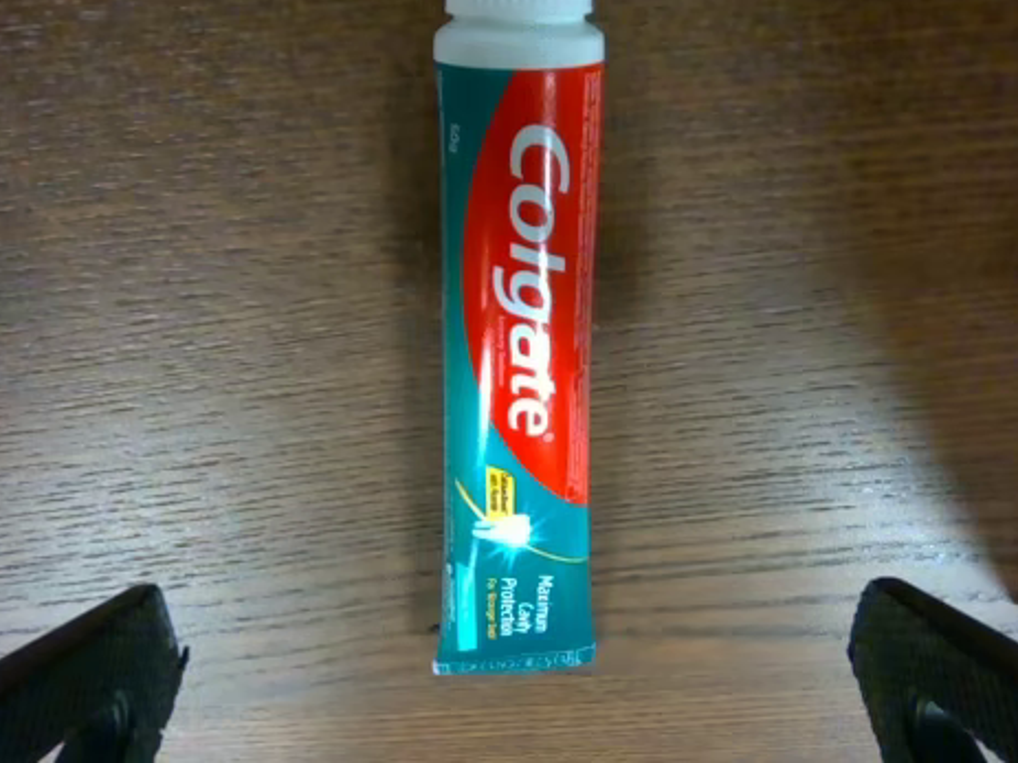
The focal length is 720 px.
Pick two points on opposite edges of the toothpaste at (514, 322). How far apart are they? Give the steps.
Physical span ~ 2.1 cm
Edge pixels: (445, 322), (590, 322)
Span in the image = 590 - 445 = 145 px
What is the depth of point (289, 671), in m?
0.162
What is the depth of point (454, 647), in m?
0.143
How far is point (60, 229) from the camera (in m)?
0.114
